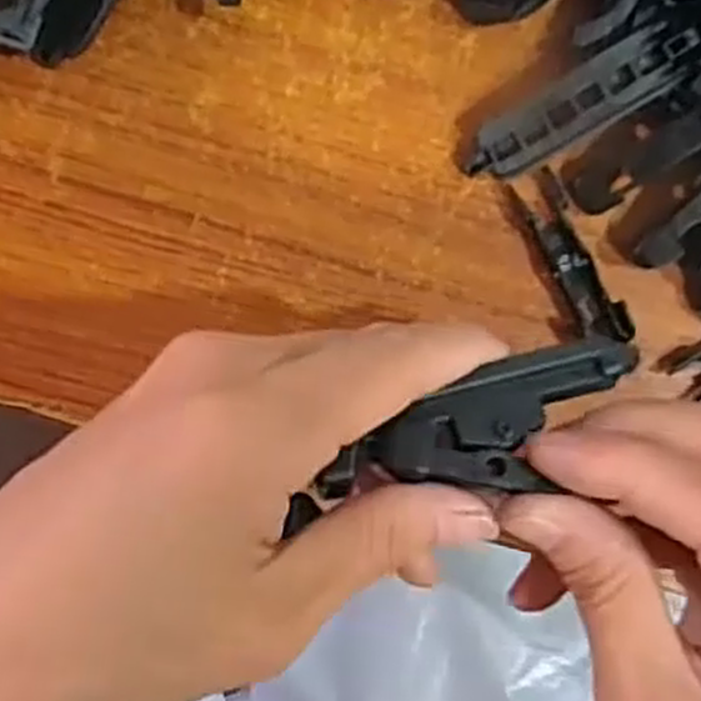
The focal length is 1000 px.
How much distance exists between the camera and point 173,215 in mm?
282

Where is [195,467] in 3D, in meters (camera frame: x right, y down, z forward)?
(-0.027, 0.020, 0.177)

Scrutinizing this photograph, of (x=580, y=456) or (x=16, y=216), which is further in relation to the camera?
(x=16, y=216)

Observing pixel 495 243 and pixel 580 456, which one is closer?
pixel 580 456

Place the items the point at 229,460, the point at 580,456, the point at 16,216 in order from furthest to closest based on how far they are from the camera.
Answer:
the point at 16,216, the point at 580,456, the point at 229,460

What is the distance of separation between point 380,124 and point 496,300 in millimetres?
61

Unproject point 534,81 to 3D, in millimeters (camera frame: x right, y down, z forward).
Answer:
(55, -80, 292)

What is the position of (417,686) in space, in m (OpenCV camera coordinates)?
(0.035, 0.170, 0.520)

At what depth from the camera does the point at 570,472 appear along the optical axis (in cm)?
20.4

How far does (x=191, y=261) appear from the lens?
0.282 metres

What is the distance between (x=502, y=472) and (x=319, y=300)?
0.091 meters

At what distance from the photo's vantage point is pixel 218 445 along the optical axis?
178mm

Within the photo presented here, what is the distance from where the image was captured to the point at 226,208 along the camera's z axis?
283 mm

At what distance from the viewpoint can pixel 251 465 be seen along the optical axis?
0.592 feet

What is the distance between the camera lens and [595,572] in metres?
0.207

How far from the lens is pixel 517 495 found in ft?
0.695

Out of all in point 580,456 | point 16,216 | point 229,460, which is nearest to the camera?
point 229,460

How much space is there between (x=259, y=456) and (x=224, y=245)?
0.114 meters

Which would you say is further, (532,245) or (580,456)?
(532,245)

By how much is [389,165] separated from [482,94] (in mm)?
35

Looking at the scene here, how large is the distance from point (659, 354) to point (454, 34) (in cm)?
11.2

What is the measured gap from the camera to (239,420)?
0.178m

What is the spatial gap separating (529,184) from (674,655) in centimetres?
13.9
